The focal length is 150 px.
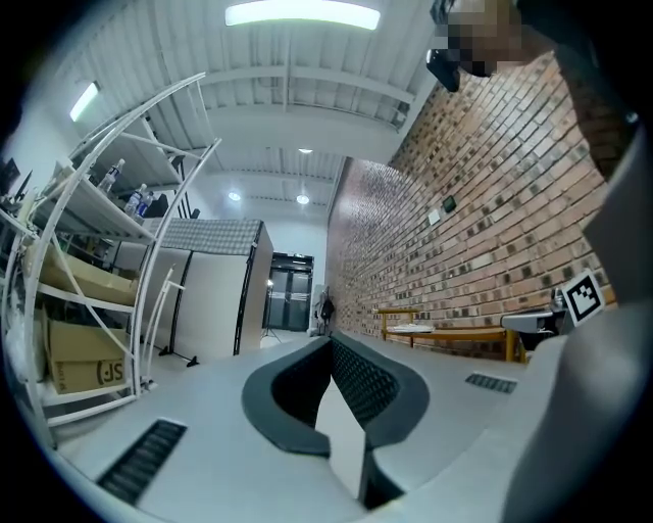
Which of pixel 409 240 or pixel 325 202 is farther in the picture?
pixel 325 202

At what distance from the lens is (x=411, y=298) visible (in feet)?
3.724

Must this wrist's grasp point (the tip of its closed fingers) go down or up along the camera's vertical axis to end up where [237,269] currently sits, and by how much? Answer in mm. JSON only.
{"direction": "down", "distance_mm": 70}

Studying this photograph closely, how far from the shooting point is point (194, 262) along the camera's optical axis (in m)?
1.577

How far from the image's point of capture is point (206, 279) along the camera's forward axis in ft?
4.978

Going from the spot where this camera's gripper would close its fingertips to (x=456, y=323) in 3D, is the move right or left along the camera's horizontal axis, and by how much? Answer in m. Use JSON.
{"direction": "right", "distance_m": 0.724}

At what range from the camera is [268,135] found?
1.426m

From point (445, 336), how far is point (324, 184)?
21.100 feet

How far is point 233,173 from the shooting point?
5.270m

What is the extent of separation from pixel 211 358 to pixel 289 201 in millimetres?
7116

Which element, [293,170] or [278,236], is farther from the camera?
[278,236]

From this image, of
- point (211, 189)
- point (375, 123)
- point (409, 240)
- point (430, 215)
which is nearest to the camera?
point (430, 215)

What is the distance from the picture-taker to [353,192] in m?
3.224

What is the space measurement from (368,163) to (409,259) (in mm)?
2023

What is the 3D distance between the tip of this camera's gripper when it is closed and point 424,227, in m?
1.235

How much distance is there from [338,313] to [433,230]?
9.507 feet

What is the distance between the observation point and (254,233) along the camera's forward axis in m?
1.732

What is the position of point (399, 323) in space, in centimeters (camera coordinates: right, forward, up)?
(63.1, 123.1, -57.6)

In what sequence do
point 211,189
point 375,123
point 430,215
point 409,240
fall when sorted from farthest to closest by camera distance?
point 211,189 → point 375,123 → point 409,240 → point 430,215

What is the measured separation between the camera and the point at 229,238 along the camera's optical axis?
5.570ft

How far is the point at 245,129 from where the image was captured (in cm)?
133.3

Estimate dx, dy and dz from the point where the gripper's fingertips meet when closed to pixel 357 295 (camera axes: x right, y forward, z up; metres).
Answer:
(0.460, 2.259, -0.540)

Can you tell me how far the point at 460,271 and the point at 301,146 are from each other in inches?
76.82

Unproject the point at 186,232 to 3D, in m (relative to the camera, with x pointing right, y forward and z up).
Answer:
(-1.955, 1.672, 0.356)

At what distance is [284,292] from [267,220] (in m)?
3.400

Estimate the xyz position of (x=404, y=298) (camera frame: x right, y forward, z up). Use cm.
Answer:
(65.8, 122.3, -35.0)

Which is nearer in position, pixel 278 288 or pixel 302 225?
pixel 278 288
